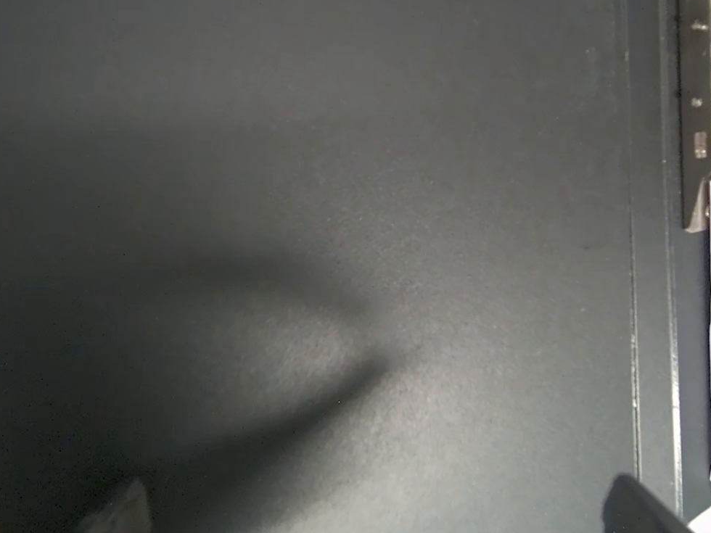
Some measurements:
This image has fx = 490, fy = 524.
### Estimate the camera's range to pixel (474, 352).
About 134 millimeters.

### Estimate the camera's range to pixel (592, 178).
About 147 millimeters.

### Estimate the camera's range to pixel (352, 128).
About 110 millimeters.

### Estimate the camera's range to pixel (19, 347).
About 88 millimeters.

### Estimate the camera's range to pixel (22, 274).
About 87 millimeters.

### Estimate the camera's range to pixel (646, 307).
About 166 millimeters.

